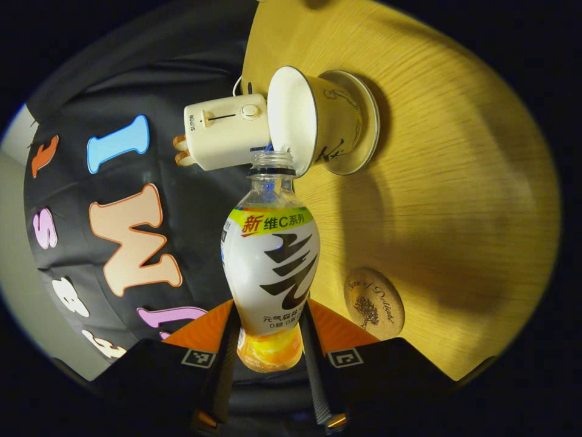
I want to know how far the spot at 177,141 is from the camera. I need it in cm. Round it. 32
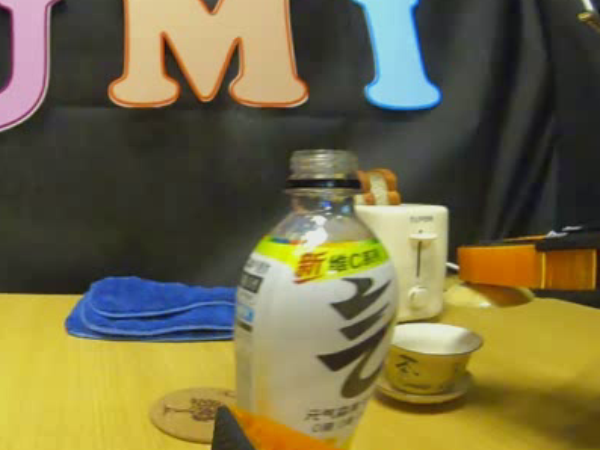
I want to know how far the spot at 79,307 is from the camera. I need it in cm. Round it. 54
